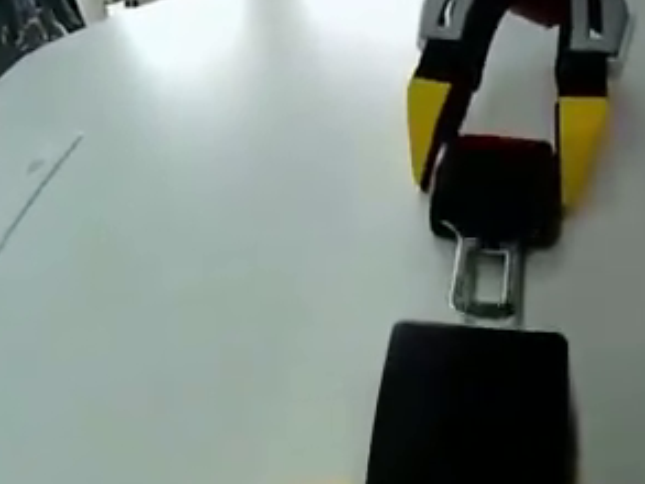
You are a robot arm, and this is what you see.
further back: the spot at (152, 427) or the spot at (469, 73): the spot at (469, 73)
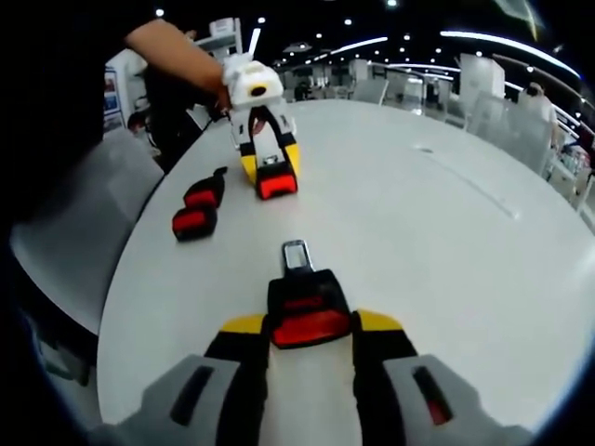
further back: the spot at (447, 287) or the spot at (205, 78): the spot at (205, 78)
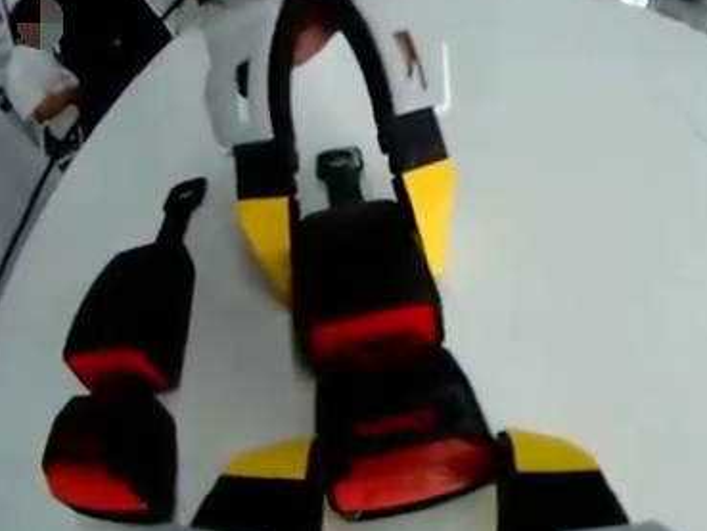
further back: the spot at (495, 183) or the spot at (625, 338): the spot at (495, 183)
